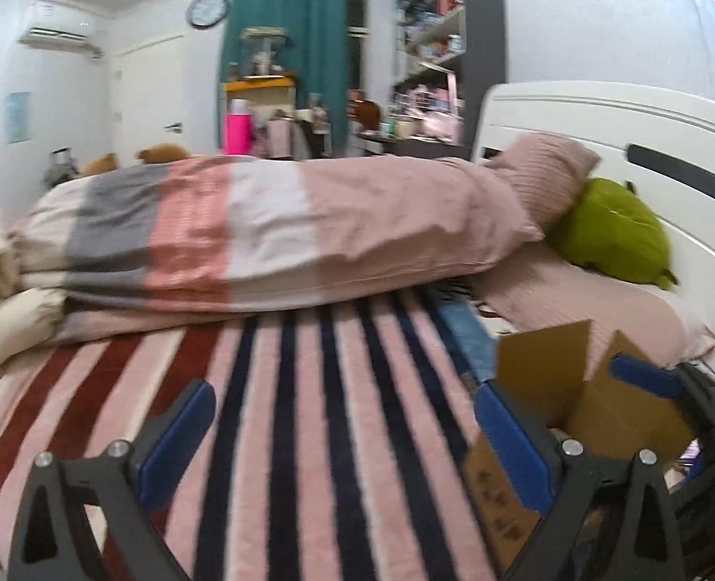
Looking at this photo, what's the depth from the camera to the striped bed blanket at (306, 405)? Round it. The striped bed blanket at (306, 405) sits about 0.38 m away.
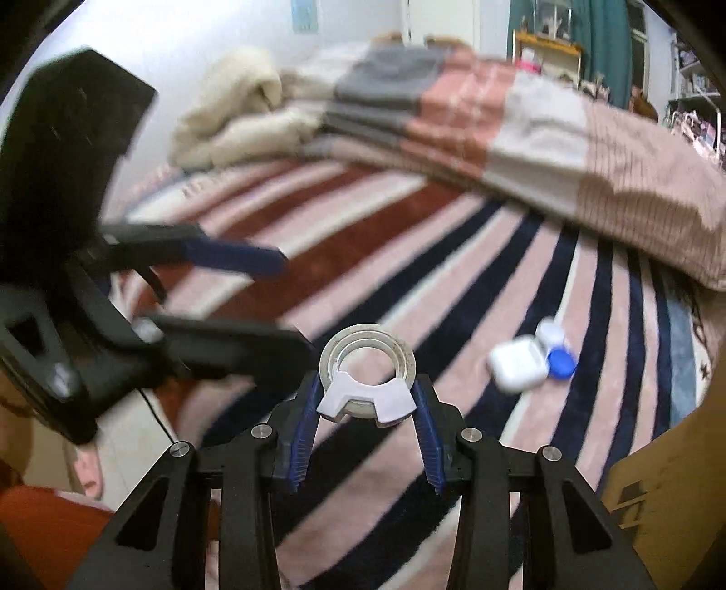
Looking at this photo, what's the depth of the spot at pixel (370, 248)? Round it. The spot at pixel (370, 248) sits about 0.32 m away.
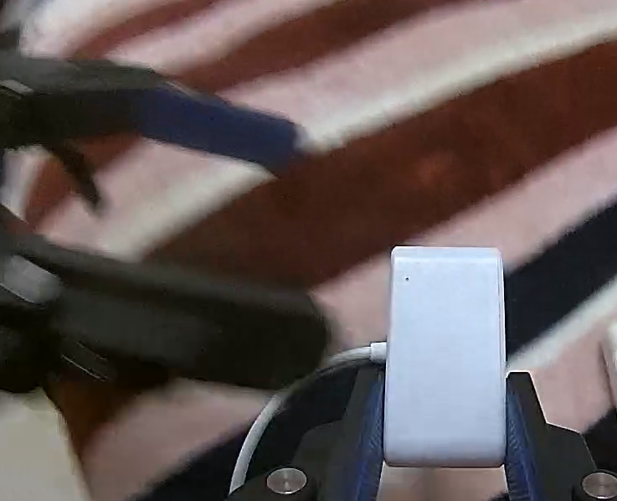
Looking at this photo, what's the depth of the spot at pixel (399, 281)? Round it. The spot at pixel (399, 281) sits about 0.11 m away.
